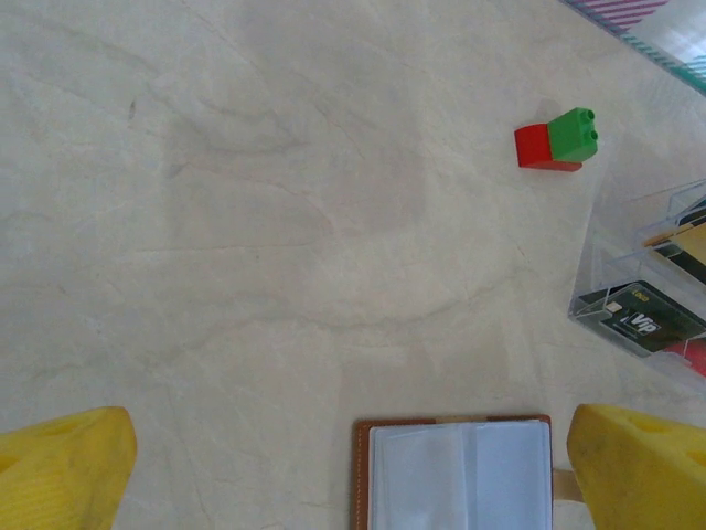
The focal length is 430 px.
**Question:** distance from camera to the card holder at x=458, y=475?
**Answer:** 11 in

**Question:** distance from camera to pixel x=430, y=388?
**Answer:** 12 in

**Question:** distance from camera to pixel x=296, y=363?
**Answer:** 10 in

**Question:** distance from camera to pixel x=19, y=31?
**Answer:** 9 in

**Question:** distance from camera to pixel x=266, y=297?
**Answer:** 10 in

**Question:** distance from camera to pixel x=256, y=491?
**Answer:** 10 in

